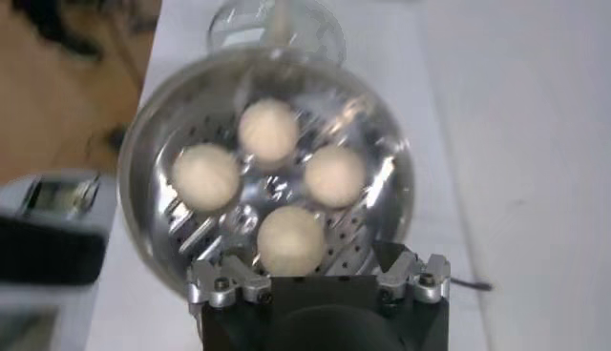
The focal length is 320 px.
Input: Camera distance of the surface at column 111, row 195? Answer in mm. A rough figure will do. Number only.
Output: 1001
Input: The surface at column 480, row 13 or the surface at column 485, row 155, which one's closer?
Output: surface at column 485, row 155
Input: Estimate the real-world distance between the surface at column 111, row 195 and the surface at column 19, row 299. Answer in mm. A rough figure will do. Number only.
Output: 352
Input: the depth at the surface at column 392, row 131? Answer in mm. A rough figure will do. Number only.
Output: 357
